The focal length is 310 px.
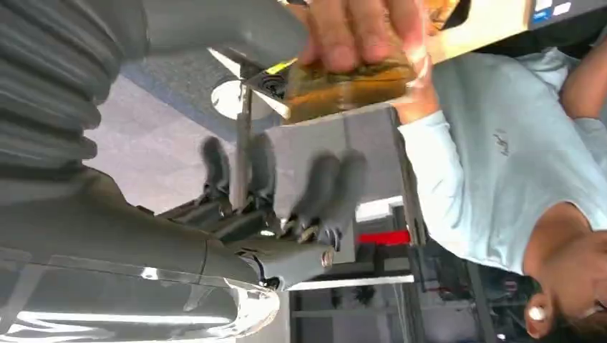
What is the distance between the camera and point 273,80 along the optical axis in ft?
1.428

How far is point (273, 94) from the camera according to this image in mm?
475

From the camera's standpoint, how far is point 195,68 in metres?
1.532

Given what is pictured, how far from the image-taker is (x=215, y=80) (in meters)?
1.619

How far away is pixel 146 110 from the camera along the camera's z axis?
179.3 cm

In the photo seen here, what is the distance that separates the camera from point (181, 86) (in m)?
1.643
